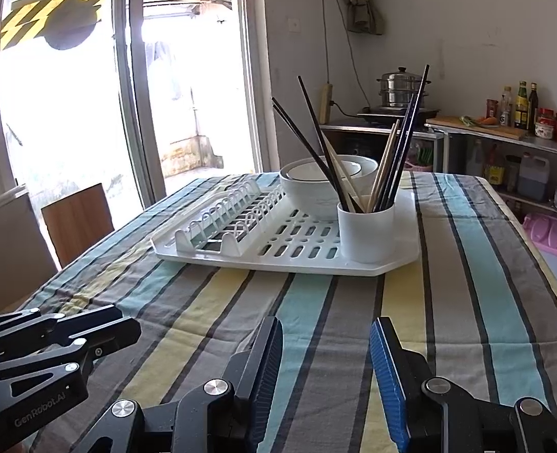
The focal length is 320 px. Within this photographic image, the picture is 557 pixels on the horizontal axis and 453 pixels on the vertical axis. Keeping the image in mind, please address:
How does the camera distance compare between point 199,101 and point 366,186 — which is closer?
point 366,186

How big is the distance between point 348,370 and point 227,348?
112 mm

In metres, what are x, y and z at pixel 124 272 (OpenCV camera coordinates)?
(-0.235, 0.065, 0.433)

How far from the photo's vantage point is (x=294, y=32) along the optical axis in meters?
1.438

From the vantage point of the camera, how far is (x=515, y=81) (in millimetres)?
1151

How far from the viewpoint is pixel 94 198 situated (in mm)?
1129

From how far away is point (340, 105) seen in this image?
5.781ft

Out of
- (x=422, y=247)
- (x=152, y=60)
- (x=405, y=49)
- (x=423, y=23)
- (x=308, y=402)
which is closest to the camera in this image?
(x=308, y=402)

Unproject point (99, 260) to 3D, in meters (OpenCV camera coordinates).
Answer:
(-0.316, 0.052, 0.485)

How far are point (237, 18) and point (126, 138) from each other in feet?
2.771

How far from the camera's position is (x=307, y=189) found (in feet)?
1.429

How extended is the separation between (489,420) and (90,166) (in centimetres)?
146.3

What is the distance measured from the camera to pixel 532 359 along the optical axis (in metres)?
0.187

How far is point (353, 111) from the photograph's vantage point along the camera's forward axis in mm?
1838

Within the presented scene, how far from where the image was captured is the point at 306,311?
307 millimetres

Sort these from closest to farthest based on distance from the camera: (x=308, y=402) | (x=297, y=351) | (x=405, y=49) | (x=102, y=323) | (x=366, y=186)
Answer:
(x=102, y=323)
(x=308, y=402)
(x=297, y=351)
(x=366, y=186)
(x=405, y=49)

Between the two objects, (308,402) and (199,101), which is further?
(199,101)

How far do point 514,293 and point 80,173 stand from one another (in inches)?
57.53

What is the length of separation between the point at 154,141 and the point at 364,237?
1209mm

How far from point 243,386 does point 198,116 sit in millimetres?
2966

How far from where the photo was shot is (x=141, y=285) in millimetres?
392

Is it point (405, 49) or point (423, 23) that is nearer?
point (423, 23)

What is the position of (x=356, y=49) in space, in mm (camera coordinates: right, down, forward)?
(445, -1121, 1718)
